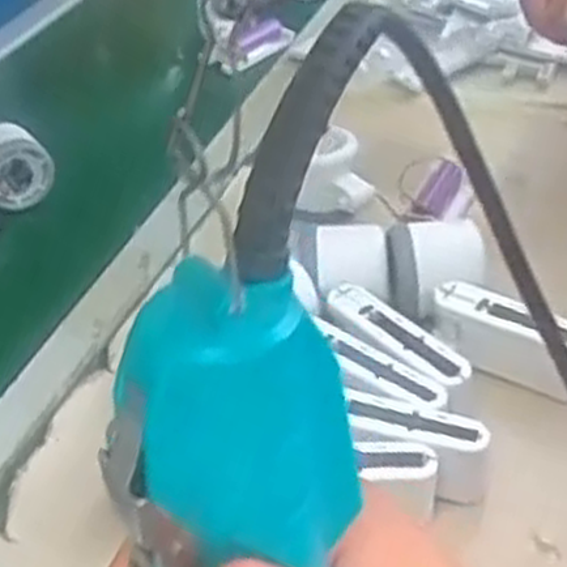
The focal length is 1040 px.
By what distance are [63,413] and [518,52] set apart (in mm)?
564

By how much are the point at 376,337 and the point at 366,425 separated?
2.91 inches

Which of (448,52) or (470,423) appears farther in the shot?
(448,52)

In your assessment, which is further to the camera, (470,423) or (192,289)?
(470,423)

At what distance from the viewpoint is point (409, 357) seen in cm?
57.9

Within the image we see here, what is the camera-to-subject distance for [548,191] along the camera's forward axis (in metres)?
0.787

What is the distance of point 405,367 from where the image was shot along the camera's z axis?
57.4 cm

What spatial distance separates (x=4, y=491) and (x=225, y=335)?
396 mm

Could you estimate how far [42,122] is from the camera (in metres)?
1.759

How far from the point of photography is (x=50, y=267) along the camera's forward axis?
2.776 feet

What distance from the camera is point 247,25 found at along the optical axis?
1043 mm

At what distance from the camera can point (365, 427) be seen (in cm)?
53.3

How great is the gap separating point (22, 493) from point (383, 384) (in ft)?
0.661

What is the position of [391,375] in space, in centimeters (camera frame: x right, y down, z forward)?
(5.7, 4.9, 57.2)

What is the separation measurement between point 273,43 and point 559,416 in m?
0.582

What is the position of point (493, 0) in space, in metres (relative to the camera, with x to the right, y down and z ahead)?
(0.205, -0.278, 1.037)

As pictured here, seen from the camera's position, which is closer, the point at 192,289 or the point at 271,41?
the point at 192,289

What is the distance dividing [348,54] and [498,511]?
0.373 meters

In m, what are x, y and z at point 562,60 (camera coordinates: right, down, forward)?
(0.241, -0.194, 0.923)

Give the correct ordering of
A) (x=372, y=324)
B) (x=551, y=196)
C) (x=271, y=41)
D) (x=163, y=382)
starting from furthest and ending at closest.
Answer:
(x=271, y=41), (x=551, y=196), (x=372, y=324), (x=163, y=382)

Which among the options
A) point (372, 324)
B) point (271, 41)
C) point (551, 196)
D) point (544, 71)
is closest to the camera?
point (372, 324)

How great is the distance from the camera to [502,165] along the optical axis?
81.5cm

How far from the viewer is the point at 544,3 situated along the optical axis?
76.9 centimetres
